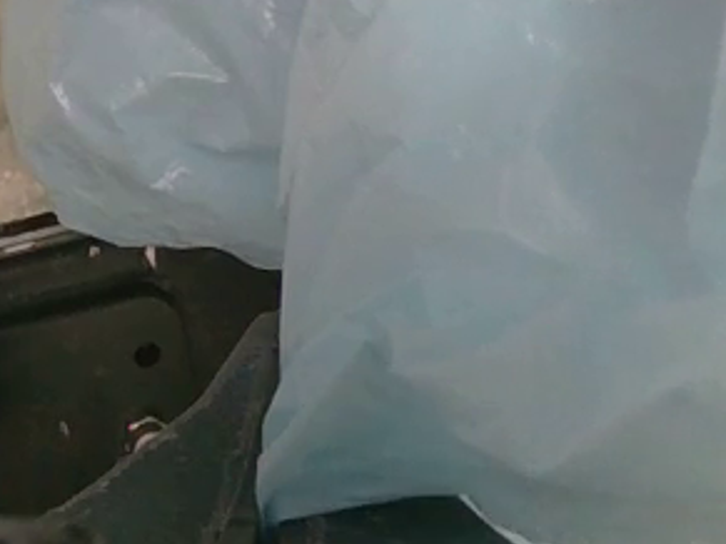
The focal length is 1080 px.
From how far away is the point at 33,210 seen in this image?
0.239 metres

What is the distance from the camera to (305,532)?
0.268ft

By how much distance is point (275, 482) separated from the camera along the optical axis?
0.294 ft

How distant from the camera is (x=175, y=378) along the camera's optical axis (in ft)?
0.847

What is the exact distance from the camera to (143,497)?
8.5 centimetres

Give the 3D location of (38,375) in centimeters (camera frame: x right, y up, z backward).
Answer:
(-7.4, -2.3, -24.5)

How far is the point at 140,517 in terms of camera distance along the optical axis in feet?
0.262

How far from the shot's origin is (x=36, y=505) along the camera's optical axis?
25.4 centimetres

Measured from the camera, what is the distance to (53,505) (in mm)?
255

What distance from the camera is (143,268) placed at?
24.9 centimetres
